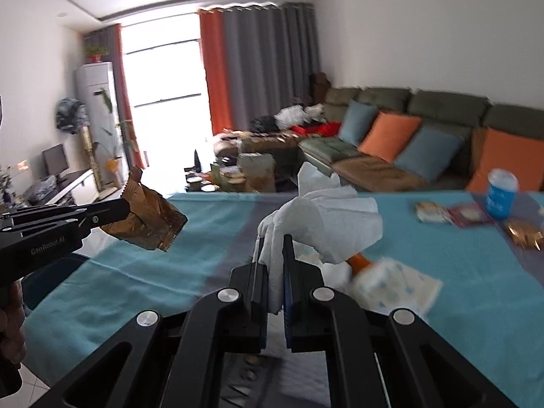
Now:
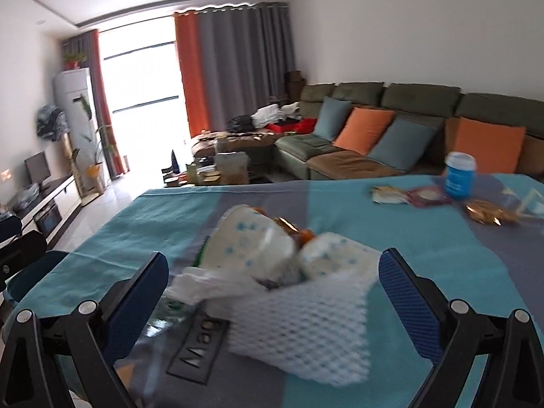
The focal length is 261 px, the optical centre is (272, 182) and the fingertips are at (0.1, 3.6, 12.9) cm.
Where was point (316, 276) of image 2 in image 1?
[375, 307]
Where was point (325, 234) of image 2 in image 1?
[382, 261]
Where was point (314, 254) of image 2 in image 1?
[372, 283]
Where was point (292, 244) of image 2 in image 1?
[347, 270]
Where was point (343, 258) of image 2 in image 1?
[400, 287]
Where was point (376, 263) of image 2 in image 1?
[434, 293]
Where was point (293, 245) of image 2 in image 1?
[347, 271]
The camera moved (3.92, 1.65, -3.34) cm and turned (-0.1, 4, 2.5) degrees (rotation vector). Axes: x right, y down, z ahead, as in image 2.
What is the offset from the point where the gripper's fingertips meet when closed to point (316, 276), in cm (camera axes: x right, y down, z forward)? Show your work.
Same point in image 1: (375, 307)
Lens distortion: too large to triangulate
Depth: about 24.4 cm
Right of the camera: about 4.4 cm
Down from the camera: about 9.3 cm
From the fingertips = (right, down, depth) - fingertips = (4.4, 9.3, 24.4) - (0.1, 3.6, 12.9) = (4.3, 5.7, 11.5) cm
Between the fingers? no
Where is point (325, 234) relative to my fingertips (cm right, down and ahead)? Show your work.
Same point in image 1: (382, 261)
Lens distortion: too large to triangulate
Depth: about 28.2 cm
Right of the camera: about 5.9 cm
Down from the camera: about 5.8 cm
From the fingertips = (right, down, depth) - fingertips = (5.9, 5.8, 28.2) - (0.1, 3.6, 12.9) = (5.8, 2.2, 15.3) cm
Between the fingers? no
